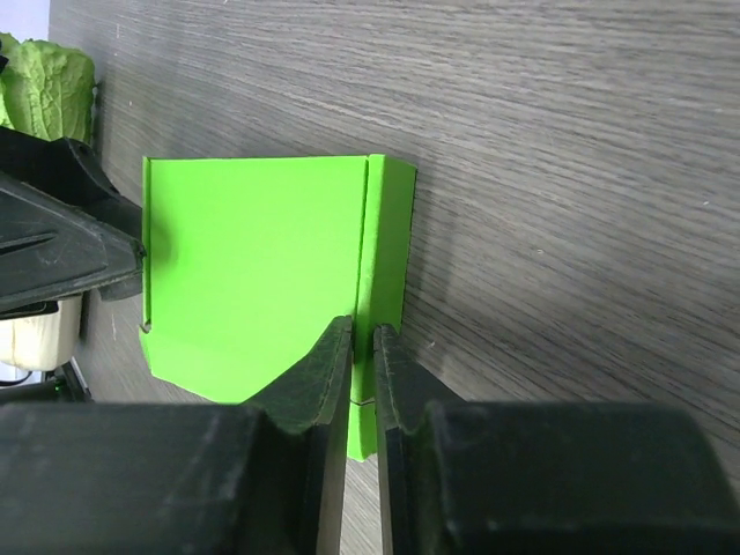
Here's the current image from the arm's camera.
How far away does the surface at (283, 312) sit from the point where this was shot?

roughly 0.165m

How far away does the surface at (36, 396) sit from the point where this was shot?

roughly 0.448m

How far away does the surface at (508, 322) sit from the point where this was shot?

roughly 0.137m

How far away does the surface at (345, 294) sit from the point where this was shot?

roughly 0.149m

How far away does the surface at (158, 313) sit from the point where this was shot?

roughly 0.211m

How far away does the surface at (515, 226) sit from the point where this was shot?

roughly 0.135m

